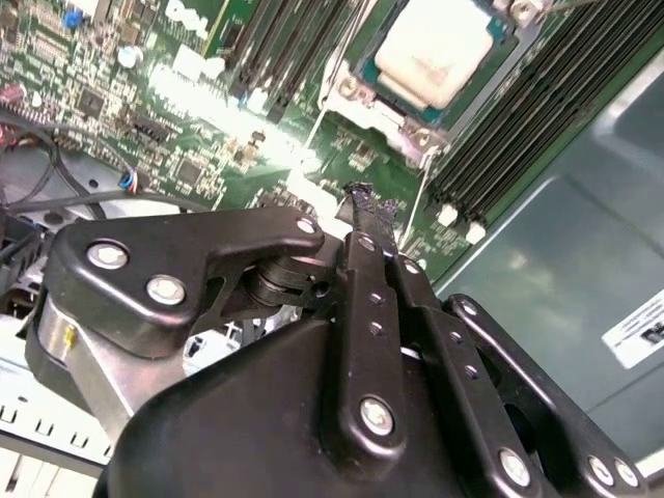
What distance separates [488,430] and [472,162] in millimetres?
175

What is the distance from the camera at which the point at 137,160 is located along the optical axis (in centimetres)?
22.6

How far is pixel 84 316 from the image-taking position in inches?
2.65

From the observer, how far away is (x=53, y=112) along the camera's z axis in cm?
21.3

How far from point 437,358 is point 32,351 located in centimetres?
8.1

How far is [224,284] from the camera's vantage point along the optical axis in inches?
3.81

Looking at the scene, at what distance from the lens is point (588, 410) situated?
0.143 metres

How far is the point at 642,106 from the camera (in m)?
0.192

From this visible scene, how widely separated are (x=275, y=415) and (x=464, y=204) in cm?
19.2

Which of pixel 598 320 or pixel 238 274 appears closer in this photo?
pixel 238 274

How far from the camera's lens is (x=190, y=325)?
0.070 meters

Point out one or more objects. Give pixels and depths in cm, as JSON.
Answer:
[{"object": "cpu", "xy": [441, 47], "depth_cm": 18.6}]

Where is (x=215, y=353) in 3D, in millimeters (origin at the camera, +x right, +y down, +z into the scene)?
(-54, 50, 192)

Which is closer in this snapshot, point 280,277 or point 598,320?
point 280,277

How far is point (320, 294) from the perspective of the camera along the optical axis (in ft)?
0.380

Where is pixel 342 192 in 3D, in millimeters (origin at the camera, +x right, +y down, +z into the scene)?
(7, -31, 233)

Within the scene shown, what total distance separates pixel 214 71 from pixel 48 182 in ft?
0.403

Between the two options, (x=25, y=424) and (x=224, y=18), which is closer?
(x=224, y=18)
